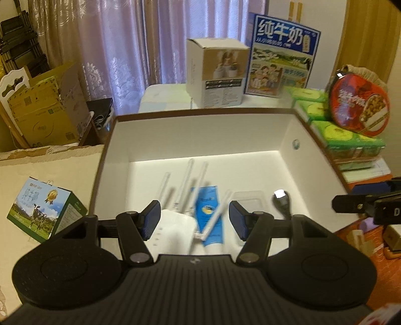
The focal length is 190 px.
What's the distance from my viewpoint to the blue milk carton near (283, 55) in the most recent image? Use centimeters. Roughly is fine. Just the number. 47
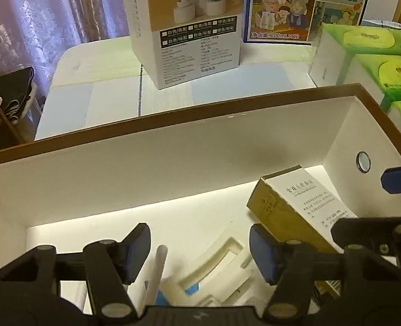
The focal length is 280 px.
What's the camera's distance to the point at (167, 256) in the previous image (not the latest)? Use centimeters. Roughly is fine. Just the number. 6
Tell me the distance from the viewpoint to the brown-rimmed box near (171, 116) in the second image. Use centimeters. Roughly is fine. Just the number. 19
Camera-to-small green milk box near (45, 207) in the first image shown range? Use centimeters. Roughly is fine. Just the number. 44
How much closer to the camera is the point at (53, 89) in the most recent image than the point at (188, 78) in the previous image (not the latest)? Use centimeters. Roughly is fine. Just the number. 13
